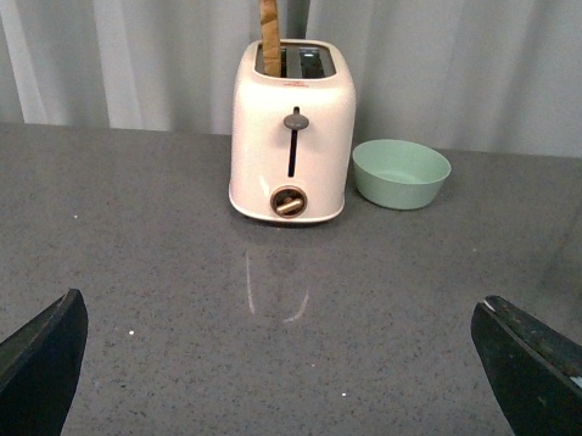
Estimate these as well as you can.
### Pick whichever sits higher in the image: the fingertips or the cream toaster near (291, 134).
The cream toaster near (291, 134).

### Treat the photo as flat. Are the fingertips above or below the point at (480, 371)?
Above.

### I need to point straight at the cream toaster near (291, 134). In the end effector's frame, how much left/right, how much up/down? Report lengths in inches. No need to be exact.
Right 2in / down 4in.

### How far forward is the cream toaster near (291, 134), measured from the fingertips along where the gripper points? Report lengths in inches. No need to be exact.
15in.

